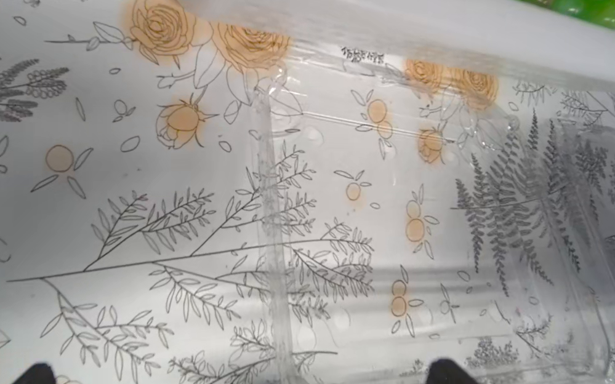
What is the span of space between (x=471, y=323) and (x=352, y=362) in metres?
0.08

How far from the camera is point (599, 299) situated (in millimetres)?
320

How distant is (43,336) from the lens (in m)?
0.14

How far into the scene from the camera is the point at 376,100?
22.1 cm

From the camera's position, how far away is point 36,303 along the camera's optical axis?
0.13 m

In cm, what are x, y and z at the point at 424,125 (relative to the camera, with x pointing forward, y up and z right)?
(23.9, 3.6, 6.1)

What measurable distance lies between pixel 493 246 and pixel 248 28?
184 millimetres

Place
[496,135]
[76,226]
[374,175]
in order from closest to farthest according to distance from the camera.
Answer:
[76,226] → [374,175] → [496,135]

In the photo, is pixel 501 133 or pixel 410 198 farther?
pixel 501 133

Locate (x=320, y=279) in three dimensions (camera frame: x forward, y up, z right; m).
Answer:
(0.199, -0.036, 0.004)

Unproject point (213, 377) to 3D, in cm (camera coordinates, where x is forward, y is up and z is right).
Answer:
(17.0, -6.9, -3.9)

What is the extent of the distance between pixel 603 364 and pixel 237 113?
11.48 inches

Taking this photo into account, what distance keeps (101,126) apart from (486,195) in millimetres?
216

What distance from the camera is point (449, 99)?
0.25 meters

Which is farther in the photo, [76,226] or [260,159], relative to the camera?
[260,159]

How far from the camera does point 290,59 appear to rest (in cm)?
19.3

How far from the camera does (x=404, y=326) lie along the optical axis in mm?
226

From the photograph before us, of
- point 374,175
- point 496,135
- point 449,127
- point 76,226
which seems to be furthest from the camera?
point 496,135

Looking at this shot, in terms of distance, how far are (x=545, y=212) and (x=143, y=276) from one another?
252 millimetres

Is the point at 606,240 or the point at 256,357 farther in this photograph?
the point at 606,240

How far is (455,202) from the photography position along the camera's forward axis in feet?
0.82

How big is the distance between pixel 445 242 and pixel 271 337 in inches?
4.39

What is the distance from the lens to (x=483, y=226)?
10.28 inches
